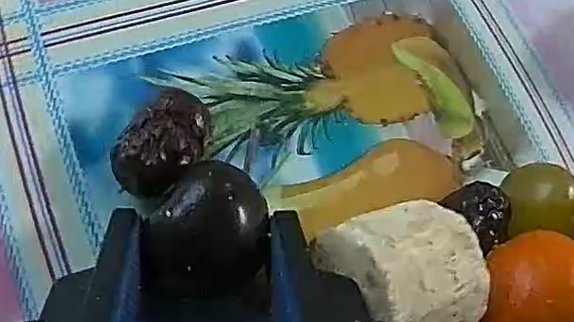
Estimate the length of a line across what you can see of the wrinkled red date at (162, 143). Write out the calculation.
Actual span ≈ 2.6 cm
Edges: (122, 186), (202, 103)
Span in the image = √((202 − 122)² + (186 − 103)²) = 115 px
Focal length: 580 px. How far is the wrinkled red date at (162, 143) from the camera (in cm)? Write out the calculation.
Depth = focal length × actual span ÷ span in the image = 580 × 2.6 ÷ 115 = 13.1 cm
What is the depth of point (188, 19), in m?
0.16
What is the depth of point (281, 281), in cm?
9.8
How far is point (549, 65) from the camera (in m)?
0.17
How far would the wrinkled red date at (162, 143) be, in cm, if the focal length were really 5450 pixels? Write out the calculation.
Depth = focal length × actual span ÷ span in the image = 5450 × 2.6 ÷ 115 = 123.2 cm
